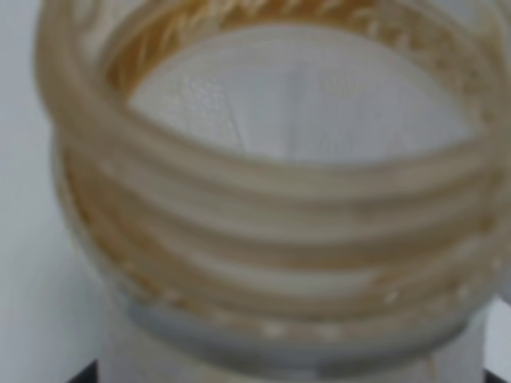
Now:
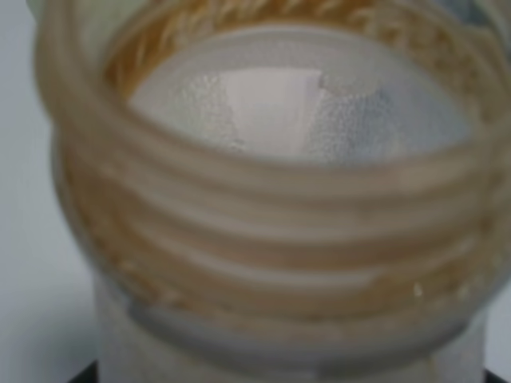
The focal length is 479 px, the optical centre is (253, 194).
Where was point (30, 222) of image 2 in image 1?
out of view
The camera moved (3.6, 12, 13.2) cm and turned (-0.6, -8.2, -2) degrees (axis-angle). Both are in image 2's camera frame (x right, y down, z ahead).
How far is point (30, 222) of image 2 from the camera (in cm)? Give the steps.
In image 1: out of view, so can't triangulate
Depth by eye ~ 19.8 cm
